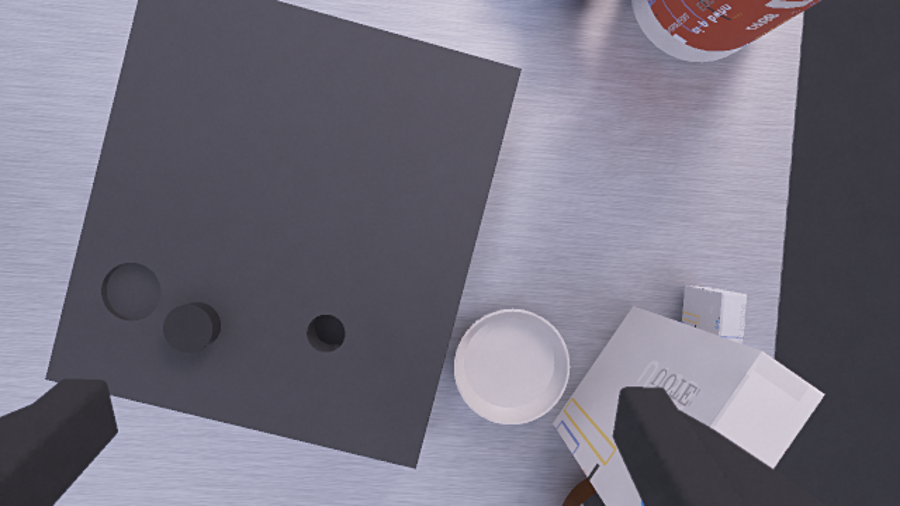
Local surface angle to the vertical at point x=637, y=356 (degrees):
0°
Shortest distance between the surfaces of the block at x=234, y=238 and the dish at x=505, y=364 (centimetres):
0.6 cm
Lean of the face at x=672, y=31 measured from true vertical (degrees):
1°
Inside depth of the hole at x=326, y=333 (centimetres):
1.5 cm
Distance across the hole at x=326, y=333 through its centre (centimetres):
1.6 cm
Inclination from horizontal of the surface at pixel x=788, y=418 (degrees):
0°
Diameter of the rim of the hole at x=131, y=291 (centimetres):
2.4 cm
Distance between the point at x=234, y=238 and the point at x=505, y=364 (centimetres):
13.7 cm
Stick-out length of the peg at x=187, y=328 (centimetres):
0.8 cm
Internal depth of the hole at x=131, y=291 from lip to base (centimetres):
0.3 cm
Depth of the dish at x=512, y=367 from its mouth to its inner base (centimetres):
0.9 cm
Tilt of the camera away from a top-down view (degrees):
3°
